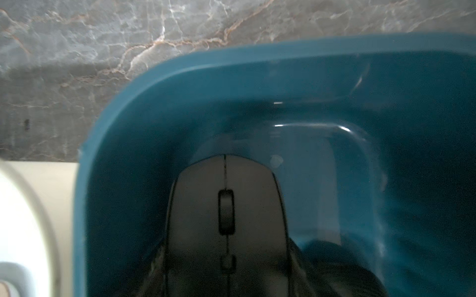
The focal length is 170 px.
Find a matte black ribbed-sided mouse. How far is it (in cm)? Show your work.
Pixel: (227, 253)
Opposite edges: (167, 225), (286, 225)
Size in the image = 286 − 167 = 119 px
Actual size ≈ 5.3 cm
Distance from the camera = focal length × actual size / size in the image = 170 × 5.3 / 119 = 7.6 cm
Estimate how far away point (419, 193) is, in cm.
8.9
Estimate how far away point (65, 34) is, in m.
0.130
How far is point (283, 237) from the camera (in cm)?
7.4
